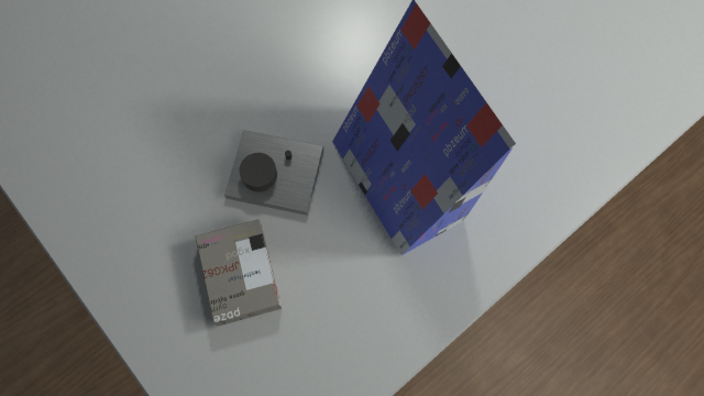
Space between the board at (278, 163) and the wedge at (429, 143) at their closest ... 0.4 inches
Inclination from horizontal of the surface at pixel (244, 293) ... 0 deg
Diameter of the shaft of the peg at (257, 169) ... 1.2 inches
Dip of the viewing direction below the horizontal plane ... 71 deg
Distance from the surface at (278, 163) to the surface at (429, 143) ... 6.0 inches
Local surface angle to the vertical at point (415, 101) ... 21 deg
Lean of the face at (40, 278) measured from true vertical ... 90 deg
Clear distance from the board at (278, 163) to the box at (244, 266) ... 0.7 inches
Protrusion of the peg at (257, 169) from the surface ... 0.5 inches
